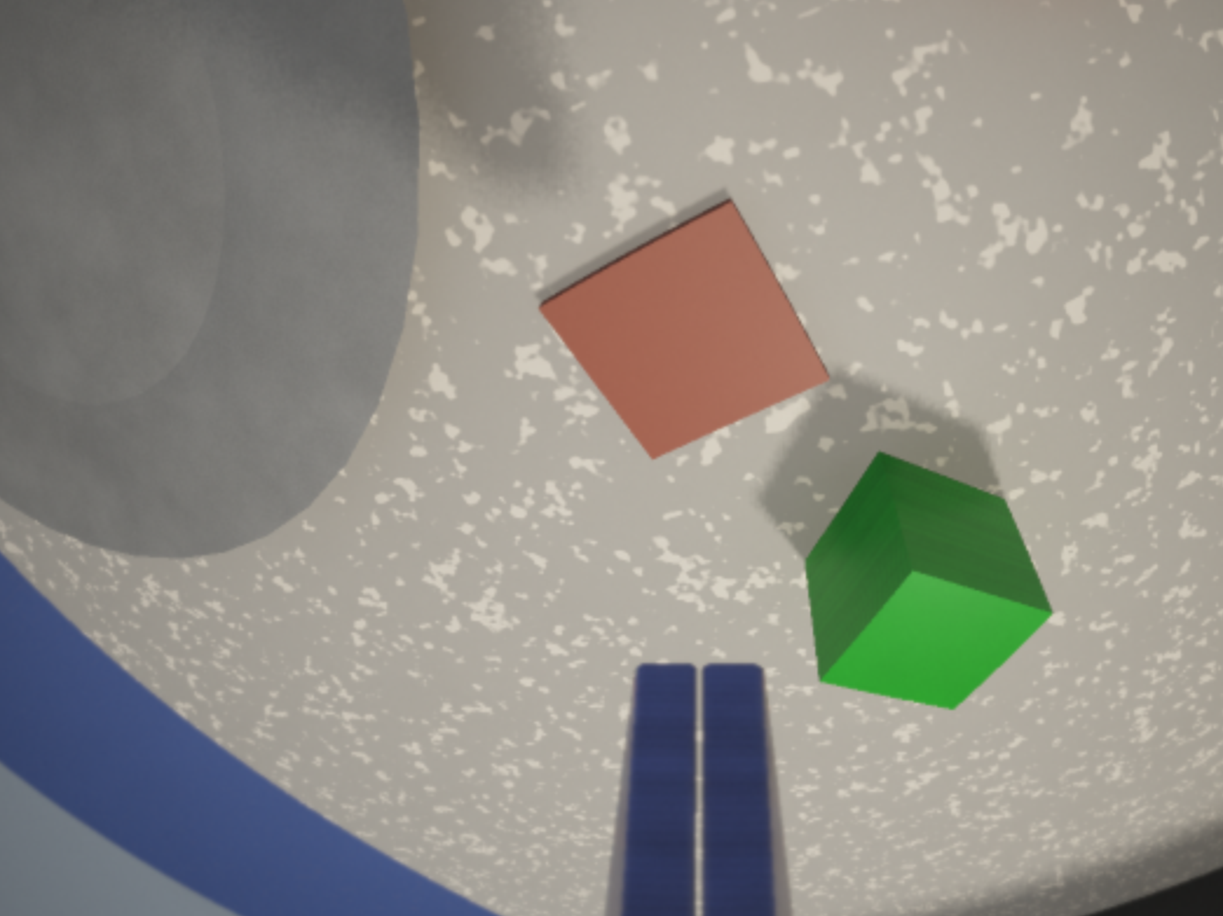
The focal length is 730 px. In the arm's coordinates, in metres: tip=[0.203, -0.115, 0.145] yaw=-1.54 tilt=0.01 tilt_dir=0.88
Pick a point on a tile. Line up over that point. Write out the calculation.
Tile: at (687, 331)
Going straight down, the gripper lands at: (704, 378)
Error right in the image ≈ -0.004 m
Error up in the image ≈ 0.013 m
Image right, in the arm's axes = (cos(yaw), sin(yaw)) = (cos(-1.54), sin(-1.54)) = (0.031, -1.000)
Image up, in the arm's axes = (-sin(yaw), cos(yaw)) = (1.000, 0.031)
Move = error right * image right + error up * image up = -0.004 * (0.031, -1.000) + 0.013 * (1.000, 0.031) = (0.013, 0.004) m
New position = tip + move = (0.203, -0.115) + (0.013, 0.004) = (0.216, -0.111) m
Length of the move = sqrt(0.013^2 + 0.004^2) = 0.014 m
Already lined up (within 0.02 m)? 0.014 < 0.02, so yes
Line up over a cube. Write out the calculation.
Cube: at (919, 586)
Going straight down, the gripper lands at: (704, 378)
Error right in the image ≈ 0.050 m
Error up in the image ≈ -0.029 m
Image right, in the arm's axes = (cos(yaw), sin(yaw)) = (cos(-1.54), sin(-1.54)) = (0.031, -1.000)
Image up, in the arm's axes = (-sin(yaw), cos(yaw)) = (1.000, 0.031)
Move = error right * image right + error up * image up = 0.050 * (0.031, -1.000) + (-0.029) * (1.000, 0.031) = (-0.027, -0.051) m
New position = tip + move = (0.203, -0.115) + (-0.027, -0.051) = (0.176, -0.166) m
Length of the move = sqrt((-0.027)^2 + (-0.051)^2) = 0.058 m
Already lined up (within 0.02 m)? 0.058 >= 0.02, so no
